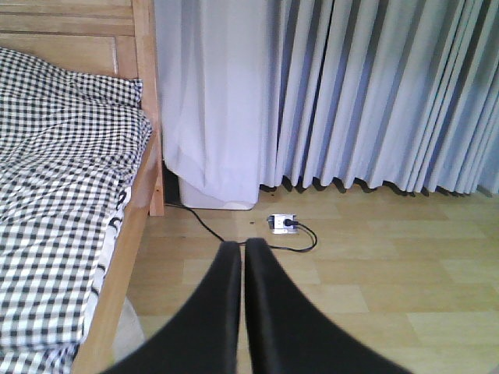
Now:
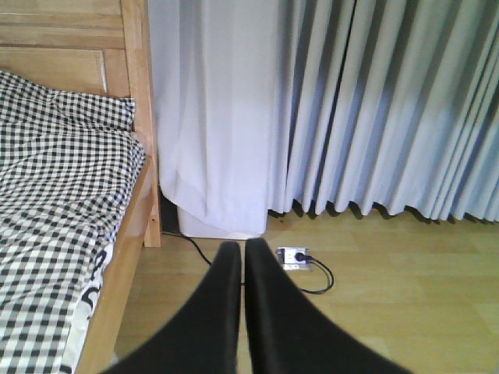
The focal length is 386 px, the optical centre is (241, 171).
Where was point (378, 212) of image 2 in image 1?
[359, 187]
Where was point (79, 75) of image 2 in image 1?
[94, 59]
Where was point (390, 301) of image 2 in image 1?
[366, 257]
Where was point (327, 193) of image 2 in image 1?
[313, 169]
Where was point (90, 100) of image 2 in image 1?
[103, 81]
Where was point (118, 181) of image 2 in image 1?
[131, 145]
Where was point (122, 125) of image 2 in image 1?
[132, 102]
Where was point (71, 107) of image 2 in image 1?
[87, 87]
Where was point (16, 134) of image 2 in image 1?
[44, 106]
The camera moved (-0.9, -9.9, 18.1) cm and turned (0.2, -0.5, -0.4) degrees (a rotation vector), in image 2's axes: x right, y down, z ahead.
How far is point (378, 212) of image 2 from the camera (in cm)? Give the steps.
Match in image 1: (359, 187)
Lens distortion: small
Corrected for the turn = (359, 187) rotated by (-0.2, 0.5, 0.4) degrees = (363, 189)
Shift in y = 189 - 212 = -23 px
Pixels from centre = 189 - 171 = 18 px
Depth = (focal length * move down - pixels from centre * move ahead) / shift = (386 * (-9.9) - 18 * 18.1) / (-23) = (-3821.4 - 325.8) / (-23) = -4147.2 / (-23) = 180.3 cm
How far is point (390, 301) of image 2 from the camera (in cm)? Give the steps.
Match in image 1: (366, 257)
Lens distortion: small
Corrected for the turn = (366, 257) rotated by (-0.2, 0.5, 0.4) degrees = (369, 260)
Shift in y = 260 - 301 = -41 px
Pixels from centre = 260 - 171 = 89 px
Depth = (focal length * move down - pixels from centre * move ahead) / shift = (386 * (-9.9) - 89 * 18.1) / (-41) = (-3821.4 - 1610.9) / (-41) = -5432.3 / (-41) = 132.5 cm
